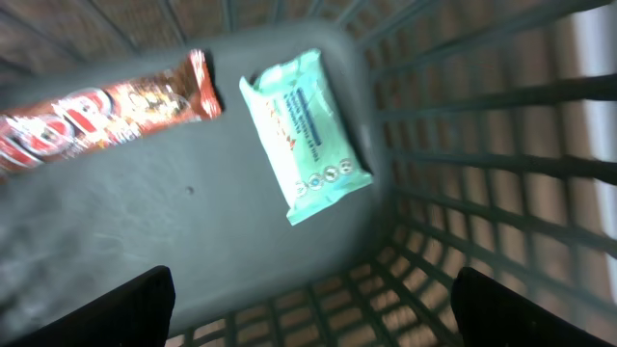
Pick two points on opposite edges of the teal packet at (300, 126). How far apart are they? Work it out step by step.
Actual span: about 12.6 cm
Edges: (276, 65), (332, 203)
Apparent span = sqrt((332 - 276)^2 + (203 - 65)^2) = 149 px
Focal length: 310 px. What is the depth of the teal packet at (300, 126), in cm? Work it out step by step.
Depth = focal length * actual span / apparent span = 310 * 12.6 / 149 = 26.2 cm
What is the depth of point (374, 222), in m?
0.307
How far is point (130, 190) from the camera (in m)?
0.259
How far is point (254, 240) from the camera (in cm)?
28.6
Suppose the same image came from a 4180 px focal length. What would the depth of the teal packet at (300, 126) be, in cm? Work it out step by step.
Depth = focal length * actual span / apparent span = 4180 * 12.6 / 149 = 353.5 cm
